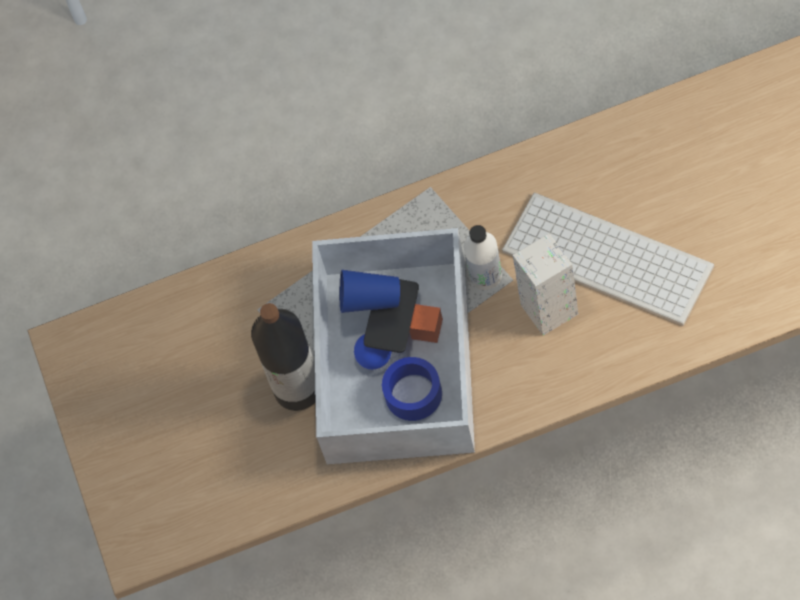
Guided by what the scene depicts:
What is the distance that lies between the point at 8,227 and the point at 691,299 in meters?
1.680

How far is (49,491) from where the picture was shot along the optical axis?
4.987 m

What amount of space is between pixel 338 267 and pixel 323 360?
0.701ft

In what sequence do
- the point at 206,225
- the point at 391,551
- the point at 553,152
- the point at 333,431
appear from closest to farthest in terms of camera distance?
the point at 333,431 < the point at 553,152 < the point at 391,551 < the point at 206,225

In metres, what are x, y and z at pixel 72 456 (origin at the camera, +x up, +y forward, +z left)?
(-0.278, 4.333, 0.582)

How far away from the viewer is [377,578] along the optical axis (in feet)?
15.805

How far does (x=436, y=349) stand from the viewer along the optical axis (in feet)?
14.225

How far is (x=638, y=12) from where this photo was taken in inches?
209.96

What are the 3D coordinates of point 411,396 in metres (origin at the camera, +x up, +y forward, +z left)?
(-0.170, 4.301, -0.020)

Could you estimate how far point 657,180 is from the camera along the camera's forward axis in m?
4.441

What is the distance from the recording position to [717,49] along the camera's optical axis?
526.7 centimetres

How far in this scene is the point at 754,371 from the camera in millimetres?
4919

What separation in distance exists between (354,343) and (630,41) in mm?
1279

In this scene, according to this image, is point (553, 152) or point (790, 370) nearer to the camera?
point (553, 152)

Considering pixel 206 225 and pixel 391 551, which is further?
pixel 206 225

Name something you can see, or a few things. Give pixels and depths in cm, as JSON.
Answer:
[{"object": "box", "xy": [546, 284], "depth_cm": 417.2}, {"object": "phone", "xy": [392, 321], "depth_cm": 429.3}]

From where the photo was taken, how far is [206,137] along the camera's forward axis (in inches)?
209.52

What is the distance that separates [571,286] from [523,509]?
29.78 inches
